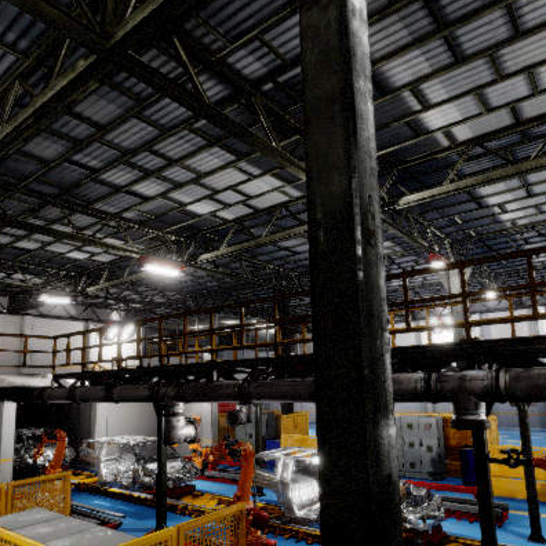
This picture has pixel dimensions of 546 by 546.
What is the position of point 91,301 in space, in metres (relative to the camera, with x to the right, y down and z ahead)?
(-11.58, 1.95, 28.62)

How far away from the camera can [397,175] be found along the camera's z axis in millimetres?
12437

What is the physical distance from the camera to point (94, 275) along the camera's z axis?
22.1 meters

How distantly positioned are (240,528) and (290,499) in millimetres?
5517

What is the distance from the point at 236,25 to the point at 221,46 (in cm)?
51

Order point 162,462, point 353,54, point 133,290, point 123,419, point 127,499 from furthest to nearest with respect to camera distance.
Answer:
point 133,290, point 123,419, point 127,499, point 162,462, point 353,54

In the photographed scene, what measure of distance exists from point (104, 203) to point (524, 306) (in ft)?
89.6

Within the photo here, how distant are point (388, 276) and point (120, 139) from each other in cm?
677

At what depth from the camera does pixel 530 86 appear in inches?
348

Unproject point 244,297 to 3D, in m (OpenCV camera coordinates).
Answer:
(-1.81, 1.70, 28.66)

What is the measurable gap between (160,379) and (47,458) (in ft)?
36.4

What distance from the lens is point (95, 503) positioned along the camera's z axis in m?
13.7

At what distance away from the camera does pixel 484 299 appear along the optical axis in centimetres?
1063

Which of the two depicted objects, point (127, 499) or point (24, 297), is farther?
point (24, 297)

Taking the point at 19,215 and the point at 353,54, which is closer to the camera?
the point at 353,54

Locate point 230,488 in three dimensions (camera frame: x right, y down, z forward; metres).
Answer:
(-1.48, 7.64, 14.92)

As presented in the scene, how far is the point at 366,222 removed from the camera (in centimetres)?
321

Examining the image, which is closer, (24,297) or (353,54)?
(353,54)

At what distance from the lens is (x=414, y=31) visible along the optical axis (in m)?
7.49

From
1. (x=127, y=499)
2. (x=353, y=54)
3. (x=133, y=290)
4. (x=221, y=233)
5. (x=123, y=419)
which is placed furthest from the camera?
(x=133, y=290)

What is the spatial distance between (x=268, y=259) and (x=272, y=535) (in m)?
12.3

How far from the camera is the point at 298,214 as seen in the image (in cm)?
1484

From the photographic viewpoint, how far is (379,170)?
39.4 feet
